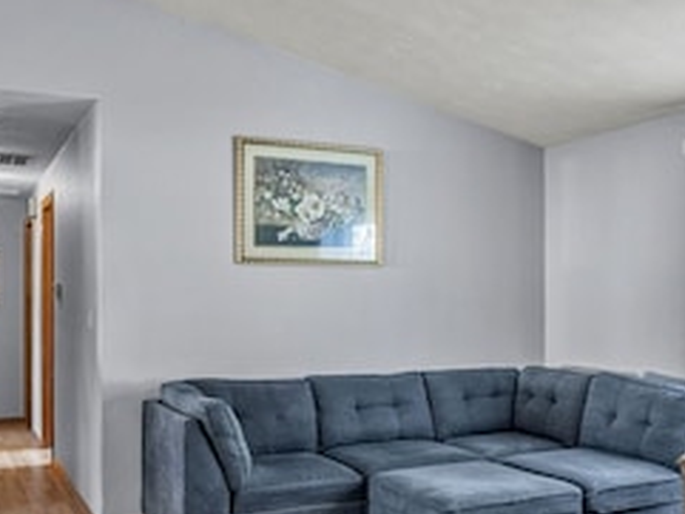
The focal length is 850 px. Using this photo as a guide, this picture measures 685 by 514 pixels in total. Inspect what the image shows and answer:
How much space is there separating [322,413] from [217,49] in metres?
2.15

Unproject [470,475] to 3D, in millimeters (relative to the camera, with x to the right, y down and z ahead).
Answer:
(617, 1050, 3958)

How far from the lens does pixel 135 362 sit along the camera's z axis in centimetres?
464

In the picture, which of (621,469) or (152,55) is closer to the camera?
(621,469)

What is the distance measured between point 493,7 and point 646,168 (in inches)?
65.0

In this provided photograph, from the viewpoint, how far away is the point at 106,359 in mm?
4591

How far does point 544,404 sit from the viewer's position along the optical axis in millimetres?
5028

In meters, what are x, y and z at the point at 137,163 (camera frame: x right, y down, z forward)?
(-1.10, -0.50, 4.70)

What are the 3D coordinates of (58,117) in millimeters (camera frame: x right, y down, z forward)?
(-1658, -807, 5141)

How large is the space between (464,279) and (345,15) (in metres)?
1.99

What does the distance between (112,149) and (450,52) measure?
1.88m

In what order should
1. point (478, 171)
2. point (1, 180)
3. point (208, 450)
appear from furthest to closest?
point (1, 180) > point (478, 171) > point (208, 450)

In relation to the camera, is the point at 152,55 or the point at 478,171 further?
the point at 478,171

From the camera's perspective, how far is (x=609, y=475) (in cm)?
395

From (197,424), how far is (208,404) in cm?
11

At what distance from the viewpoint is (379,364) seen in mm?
5281

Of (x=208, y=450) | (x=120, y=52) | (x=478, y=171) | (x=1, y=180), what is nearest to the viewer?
(x=208, y=450)

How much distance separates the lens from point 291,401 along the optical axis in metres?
4.65

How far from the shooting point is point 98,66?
15.3 feet

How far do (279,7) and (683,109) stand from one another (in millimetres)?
2267

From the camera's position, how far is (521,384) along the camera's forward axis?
5280 mm

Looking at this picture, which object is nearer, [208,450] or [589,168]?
[208,450]

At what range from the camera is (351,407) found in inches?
189
